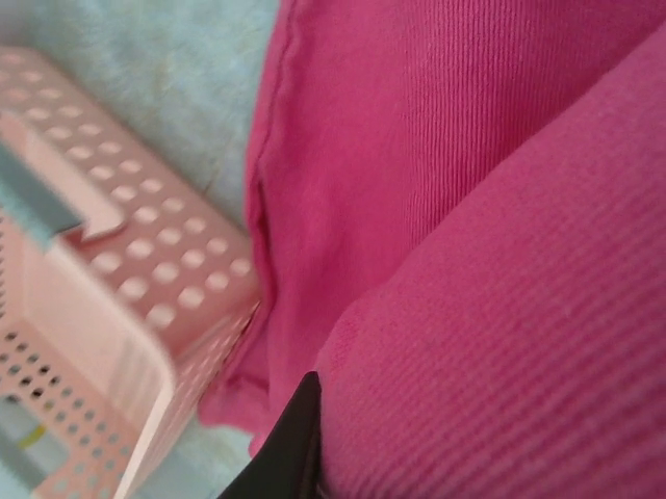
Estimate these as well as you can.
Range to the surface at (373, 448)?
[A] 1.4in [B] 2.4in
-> [B]
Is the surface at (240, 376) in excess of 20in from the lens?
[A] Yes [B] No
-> [B]
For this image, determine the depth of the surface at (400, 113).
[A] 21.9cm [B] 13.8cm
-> [B]
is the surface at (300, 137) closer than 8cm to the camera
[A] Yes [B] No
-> [B]
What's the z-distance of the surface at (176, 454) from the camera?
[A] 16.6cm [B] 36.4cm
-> [B]
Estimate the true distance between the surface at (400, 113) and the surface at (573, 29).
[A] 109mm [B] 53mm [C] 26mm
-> [B]
